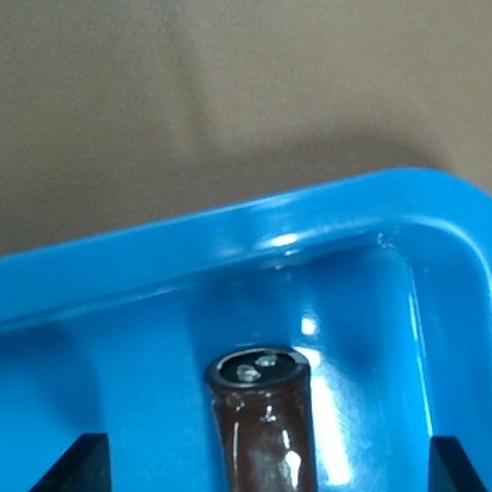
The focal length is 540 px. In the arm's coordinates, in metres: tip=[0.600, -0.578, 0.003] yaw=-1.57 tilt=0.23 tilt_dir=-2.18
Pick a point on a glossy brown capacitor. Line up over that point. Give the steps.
Glossy brown capacitor: pixel (269, 478)
Going straight down, the gripper lands at: (269, 465)
Offset right in the image ≈ -0.002 m
Offset up in the image ≈ 0.009 m (as if seen from straight overhead; perspective puts the point's pixel below the landing spot)
Image right, in the arm's axes = (cos(yaw), sin(yaw)) = (cos(-1.57), sin(-1.57)) = (0.001, -1.000)
Image up, in the arm's axes = (-sin(yaw), cos(yaw)) = (1.000, 0.001)
Move = offset right · image right + offset up · image up = -0.002 · (0.001, -1.000) + 0.009 · (1.000, 0.001) = (0.009, 0.002) m
Target = tip + move = (0.600, -0.578) + (0.009, 0.002) = (0.609, -0.576) m
Distance to move = √(0.009² + 0.002²) = 0.009 m
Lined up already (within 0.02 m)? 0.009 < 0.02, so yes
